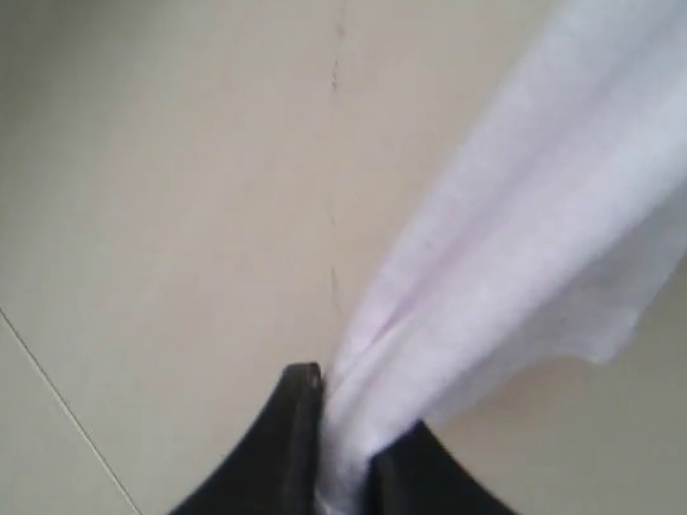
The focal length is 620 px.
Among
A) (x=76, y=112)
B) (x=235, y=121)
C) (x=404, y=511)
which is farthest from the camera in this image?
(x=76, y=112)

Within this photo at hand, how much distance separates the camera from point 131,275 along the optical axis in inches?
18.48

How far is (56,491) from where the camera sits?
0.553 meters

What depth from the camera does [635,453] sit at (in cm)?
29.3

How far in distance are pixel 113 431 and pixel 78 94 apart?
0.267m

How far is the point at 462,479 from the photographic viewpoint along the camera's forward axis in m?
0.080

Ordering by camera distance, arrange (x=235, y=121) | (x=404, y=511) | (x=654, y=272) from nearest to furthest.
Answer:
(x=404, y=511), (x=654, y=272), (x=235, y=121)

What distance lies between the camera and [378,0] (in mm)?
338

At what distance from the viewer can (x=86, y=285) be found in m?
0.499

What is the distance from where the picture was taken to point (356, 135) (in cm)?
35.4

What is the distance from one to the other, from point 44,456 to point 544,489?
17.35 inches

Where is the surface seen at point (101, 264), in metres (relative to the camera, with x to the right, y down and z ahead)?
(-0.190, 0.005, 0.487)

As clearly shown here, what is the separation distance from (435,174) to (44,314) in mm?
377

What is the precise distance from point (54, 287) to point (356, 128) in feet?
1.040

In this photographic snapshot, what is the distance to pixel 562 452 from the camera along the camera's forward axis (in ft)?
1.020

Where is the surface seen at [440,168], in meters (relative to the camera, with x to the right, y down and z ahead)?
(0.051, -0.047, 0.328)

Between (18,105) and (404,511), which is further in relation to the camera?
(18,105)

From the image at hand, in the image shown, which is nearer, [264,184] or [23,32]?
[264,184]

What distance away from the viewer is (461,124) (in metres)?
0.319

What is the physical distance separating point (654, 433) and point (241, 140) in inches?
11.06

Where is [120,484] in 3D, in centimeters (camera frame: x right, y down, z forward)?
(-17.8, 18.1, 50.2)

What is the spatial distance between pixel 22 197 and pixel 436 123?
384mm

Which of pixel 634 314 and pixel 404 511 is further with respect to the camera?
pixel 634 314
